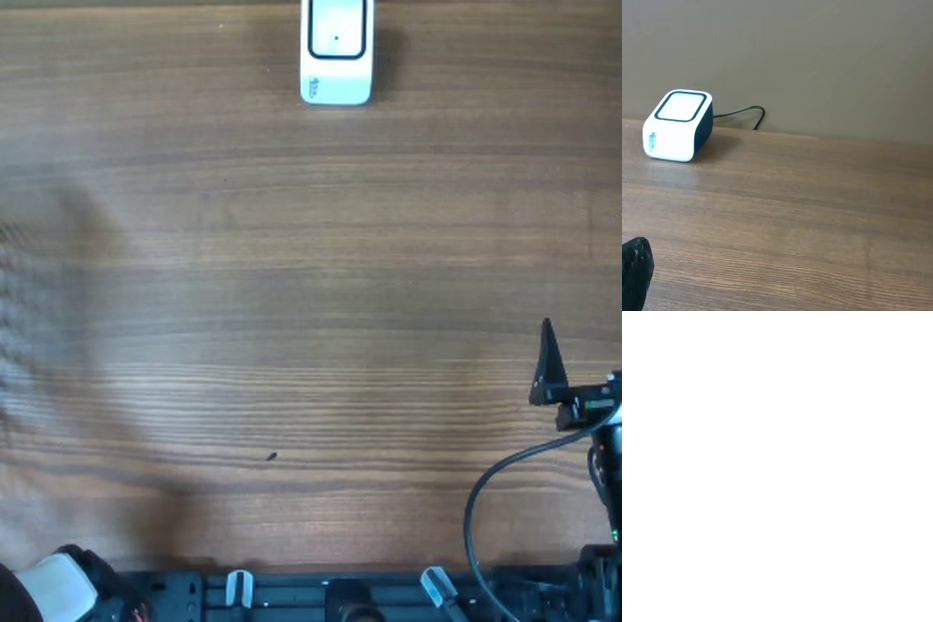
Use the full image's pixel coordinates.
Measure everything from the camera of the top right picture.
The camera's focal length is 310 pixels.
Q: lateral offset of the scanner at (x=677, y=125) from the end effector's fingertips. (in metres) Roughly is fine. 0.20 meters left.
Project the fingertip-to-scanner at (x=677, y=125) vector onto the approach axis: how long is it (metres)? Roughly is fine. 0.38 meters.
